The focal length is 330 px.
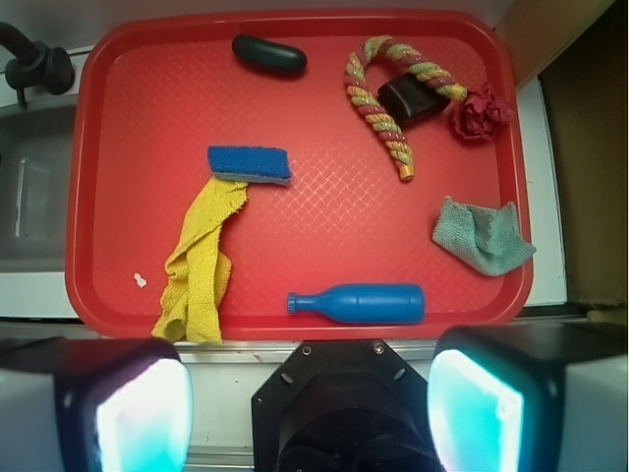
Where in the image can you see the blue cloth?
[481, 237]

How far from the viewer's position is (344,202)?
279 millimetres

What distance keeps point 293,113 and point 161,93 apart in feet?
0.402

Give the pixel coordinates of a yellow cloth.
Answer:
[202,265]

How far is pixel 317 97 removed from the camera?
28.8 centimetres

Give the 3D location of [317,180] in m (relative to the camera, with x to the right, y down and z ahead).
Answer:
(0.017, -0.052, 0.281)

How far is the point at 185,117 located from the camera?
0.287 m

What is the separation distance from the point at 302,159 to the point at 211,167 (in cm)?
7.7

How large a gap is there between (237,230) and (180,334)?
0.096m

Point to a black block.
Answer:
(412, 96)

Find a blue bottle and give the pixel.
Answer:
(361, 304)

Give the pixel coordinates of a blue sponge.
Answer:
[249,161]

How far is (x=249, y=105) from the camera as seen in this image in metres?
0.288

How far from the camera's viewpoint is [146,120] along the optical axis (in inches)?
11.31

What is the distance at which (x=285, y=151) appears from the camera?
268mm

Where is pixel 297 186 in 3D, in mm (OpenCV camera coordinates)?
(-1, -47, 280)

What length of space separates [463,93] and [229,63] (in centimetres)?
20.6

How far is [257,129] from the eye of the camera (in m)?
0.286

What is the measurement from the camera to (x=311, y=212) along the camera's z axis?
27.8cm

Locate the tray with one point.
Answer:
(129, 129)
